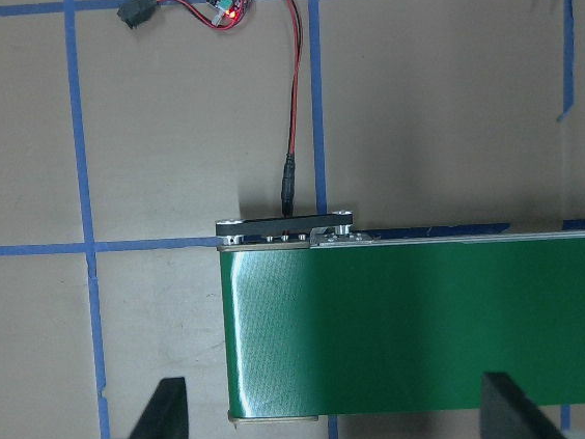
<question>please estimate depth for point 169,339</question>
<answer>50.0 cm.</answer>
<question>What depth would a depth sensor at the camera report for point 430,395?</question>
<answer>42.3 cm.</answer>
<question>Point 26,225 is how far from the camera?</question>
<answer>49.2 cm.</answer>
